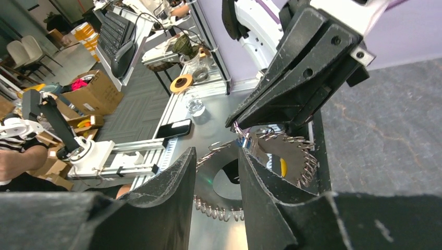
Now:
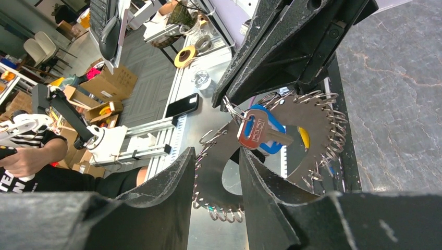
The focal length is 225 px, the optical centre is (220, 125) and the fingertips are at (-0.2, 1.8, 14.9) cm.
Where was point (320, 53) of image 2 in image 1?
[310, 105]
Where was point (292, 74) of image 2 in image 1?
[287, 115]
